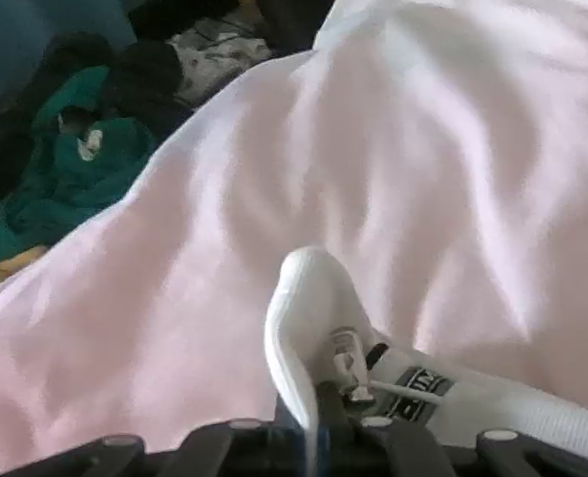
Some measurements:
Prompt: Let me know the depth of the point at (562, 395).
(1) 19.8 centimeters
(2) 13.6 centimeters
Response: (2)

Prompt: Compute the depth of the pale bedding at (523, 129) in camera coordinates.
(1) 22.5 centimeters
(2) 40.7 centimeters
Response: (1)

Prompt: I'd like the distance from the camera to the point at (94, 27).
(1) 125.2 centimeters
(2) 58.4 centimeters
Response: (1)

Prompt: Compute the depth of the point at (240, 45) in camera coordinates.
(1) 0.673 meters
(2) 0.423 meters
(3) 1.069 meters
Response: (3)

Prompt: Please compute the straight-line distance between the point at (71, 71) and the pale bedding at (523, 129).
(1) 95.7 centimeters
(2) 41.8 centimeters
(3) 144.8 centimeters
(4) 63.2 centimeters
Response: (1)

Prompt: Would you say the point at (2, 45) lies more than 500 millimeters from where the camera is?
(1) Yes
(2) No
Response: (1)

